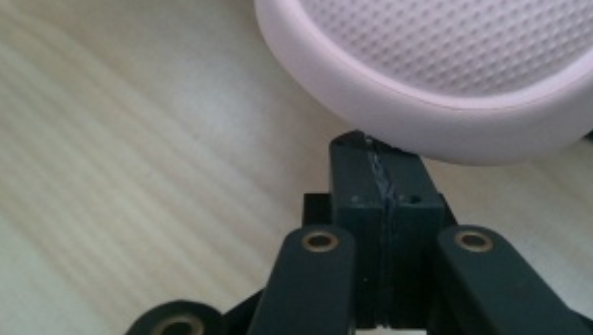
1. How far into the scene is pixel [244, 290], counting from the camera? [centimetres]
about 17.7 centimetres
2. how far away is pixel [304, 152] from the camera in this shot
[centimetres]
about 19.8 centimetres
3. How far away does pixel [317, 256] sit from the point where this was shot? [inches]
about 2.7 inches
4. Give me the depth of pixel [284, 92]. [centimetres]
about 21.1 centimetres
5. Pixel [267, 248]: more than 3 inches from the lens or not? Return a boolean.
true
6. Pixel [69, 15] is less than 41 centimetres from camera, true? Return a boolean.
true
